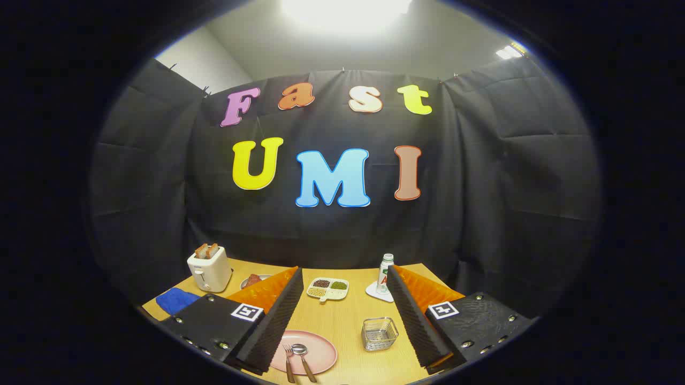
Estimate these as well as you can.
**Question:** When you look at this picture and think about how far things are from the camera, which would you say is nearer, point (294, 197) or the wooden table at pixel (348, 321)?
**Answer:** wooden table at pixel (348, 321)

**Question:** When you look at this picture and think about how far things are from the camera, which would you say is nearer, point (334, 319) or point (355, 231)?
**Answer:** point (334, 319)

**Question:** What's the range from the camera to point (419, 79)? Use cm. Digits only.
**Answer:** 81.6

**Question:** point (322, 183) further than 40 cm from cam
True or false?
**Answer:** true

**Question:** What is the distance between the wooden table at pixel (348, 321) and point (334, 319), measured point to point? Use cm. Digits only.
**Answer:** 4.3

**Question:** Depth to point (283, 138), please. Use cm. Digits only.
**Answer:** 76.9

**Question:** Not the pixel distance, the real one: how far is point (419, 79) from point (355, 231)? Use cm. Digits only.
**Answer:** 117.8

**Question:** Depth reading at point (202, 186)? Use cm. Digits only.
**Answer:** 72.6

